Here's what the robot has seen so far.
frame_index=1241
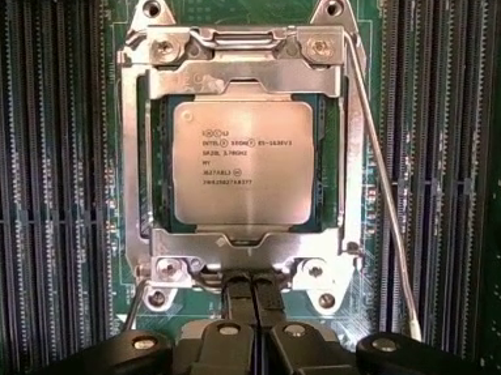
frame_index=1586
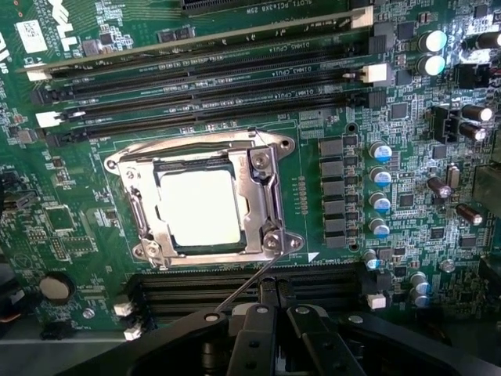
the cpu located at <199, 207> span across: 4.4 cm.
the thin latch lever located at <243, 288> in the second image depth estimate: 18.0 cm.
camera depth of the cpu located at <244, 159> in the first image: 15.7 cm.
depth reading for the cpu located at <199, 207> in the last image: 16.5 cm.
